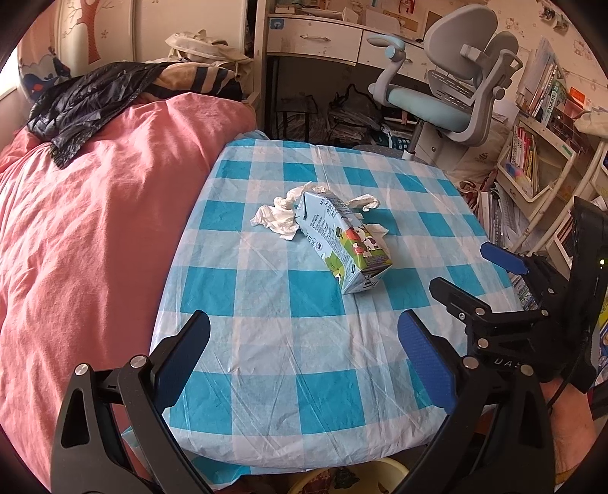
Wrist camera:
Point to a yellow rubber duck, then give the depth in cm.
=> There isn't a yellow rubber duck in this view.
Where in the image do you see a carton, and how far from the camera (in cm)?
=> [344, 243], 23 centimetres
